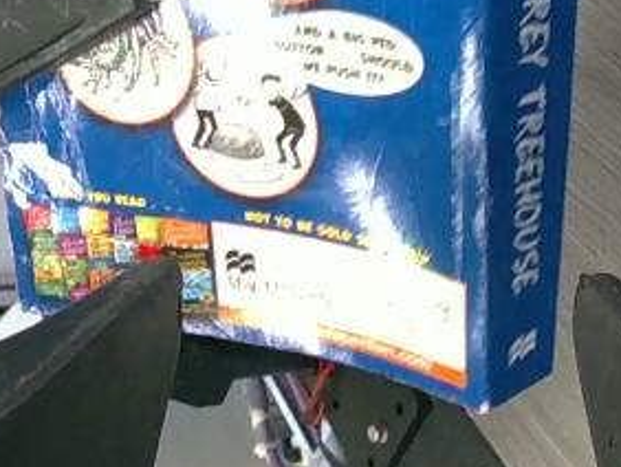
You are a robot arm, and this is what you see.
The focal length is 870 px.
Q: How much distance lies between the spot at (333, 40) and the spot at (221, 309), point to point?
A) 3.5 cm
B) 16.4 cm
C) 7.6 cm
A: C
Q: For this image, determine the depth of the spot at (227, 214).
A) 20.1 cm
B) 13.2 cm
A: A
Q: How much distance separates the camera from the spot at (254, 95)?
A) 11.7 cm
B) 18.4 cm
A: B
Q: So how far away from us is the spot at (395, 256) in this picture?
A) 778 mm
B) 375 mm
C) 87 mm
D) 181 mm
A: D
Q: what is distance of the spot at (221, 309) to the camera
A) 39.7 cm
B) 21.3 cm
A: B
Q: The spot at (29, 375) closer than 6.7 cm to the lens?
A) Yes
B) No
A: B
